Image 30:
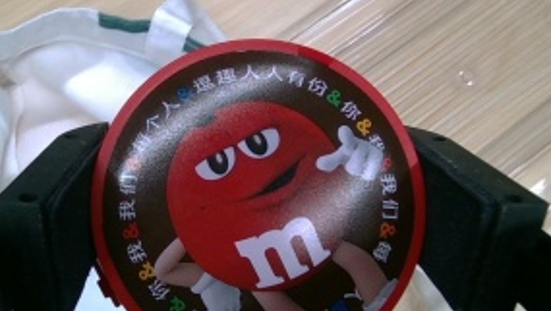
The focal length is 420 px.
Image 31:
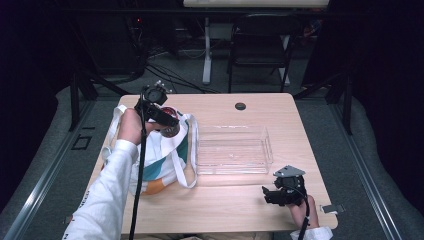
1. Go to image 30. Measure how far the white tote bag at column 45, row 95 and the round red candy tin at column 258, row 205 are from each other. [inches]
About 11 inches.
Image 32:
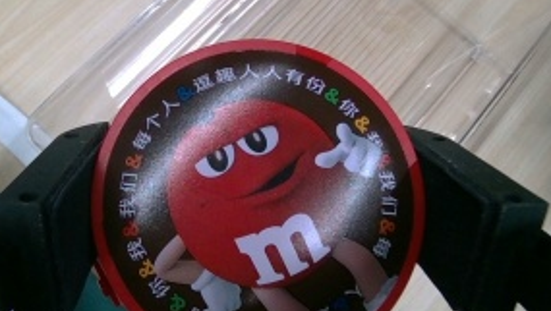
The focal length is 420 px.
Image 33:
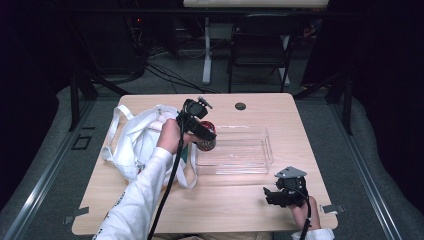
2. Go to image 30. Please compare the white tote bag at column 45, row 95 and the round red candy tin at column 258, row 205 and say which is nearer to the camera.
The round red candy tin.
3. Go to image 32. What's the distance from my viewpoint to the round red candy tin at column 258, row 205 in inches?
About 3 inches.
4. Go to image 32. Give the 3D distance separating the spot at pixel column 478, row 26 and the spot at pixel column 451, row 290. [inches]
About 11 inches.
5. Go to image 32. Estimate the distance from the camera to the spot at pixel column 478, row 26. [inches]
About 13 inches.
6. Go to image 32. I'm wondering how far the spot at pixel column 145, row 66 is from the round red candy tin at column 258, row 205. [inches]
About 9 inches.
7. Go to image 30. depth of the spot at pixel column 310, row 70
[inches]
About 3 inches.
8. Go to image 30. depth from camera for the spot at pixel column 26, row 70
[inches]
About 11 inches.
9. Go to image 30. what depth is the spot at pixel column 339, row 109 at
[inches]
About 3 inches.
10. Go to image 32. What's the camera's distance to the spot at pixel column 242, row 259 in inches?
About 3 inches.
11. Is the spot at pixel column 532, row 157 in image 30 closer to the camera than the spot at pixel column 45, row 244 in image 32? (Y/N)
N.
